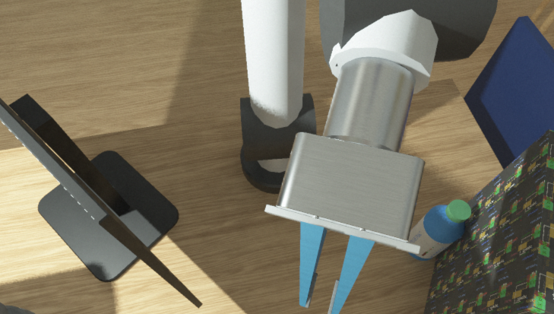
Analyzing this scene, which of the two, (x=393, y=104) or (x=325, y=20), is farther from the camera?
(x=325, y=20)

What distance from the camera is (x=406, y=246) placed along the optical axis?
0.874 feet

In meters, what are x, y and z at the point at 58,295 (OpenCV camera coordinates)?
(-0.356, 0.225, 0.609)

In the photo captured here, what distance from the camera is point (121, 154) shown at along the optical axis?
0.745 metres

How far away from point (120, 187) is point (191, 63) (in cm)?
113.5

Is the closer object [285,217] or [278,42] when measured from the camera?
[285,217]

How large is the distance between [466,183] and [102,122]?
54.40 inches

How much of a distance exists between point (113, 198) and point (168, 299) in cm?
18.9

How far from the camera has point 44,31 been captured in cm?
182.3

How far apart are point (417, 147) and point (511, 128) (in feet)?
0.757

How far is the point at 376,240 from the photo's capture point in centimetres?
27.1

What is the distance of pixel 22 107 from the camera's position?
1.482ft

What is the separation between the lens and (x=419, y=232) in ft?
1.914

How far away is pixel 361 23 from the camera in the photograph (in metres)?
0.279

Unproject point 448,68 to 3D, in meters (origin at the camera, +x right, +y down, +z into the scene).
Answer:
(0.787, -0.407, 1.709)

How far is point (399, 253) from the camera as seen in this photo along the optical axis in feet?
2.110
